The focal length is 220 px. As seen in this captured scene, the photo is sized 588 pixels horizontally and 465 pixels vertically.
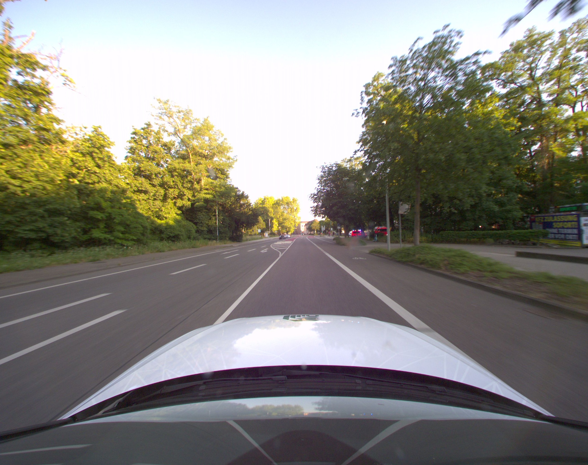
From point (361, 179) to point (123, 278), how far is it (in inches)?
498

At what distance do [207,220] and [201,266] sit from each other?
26.7 metres

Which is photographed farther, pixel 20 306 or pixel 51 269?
pixel 51 269

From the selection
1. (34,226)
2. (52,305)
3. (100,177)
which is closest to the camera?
(52,305)

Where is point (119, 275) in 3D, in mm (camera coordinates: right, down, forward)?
(-7907, 1935, 9740)

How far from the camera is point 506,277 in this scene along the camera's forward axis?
6.43 metres

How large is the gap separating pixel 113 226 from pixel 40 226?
5.01 meters

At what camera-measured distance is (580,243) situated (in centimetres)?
1656

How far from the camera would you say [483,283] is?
602cm

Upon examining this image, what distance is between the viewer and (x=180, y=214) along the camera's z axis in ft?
108

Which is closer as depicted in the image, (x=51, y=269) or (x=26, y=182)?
(x=51, y=269)

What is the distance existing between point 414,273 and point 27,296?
1234 centimetres

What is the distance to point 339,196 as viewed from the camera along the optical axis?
31537 mm

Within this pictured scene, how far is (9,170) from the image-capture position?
12.5 m

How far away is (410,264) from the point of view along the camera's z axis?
32.8ft

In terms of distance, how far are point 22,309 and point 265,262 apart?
8006 mm

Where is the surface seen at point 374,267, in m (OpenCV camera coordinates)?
(3.42, 1.57, 9.80)

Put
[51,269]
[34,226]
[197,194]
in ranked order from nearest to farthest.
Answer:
[51,269] < [34,226] < [197,194]

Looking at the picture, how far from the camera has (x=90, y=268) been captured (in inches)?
477

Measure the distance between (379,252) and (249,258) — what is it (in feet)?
28.9

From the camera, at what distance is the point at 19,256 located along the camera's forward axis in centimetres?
1163

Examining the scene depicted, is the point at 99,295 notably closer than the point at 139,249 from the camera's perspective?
Yes

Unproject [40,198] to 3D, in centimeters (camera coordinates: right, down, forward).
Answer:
(-1546, -196, 1322)
